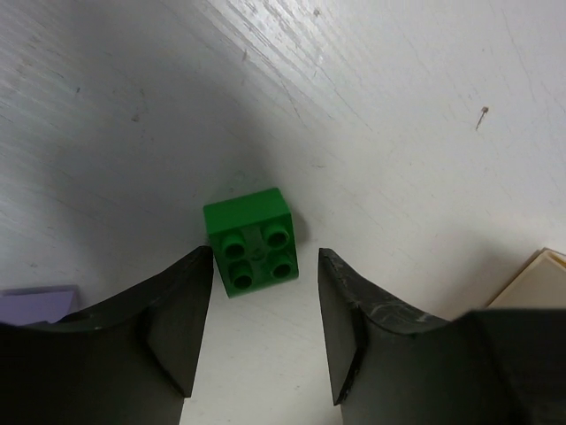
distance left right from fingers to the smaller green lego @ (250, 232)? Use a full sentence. The TCP must translate sideways to align with the smaller green lego @ (250, 232), by 0.4 cm left.
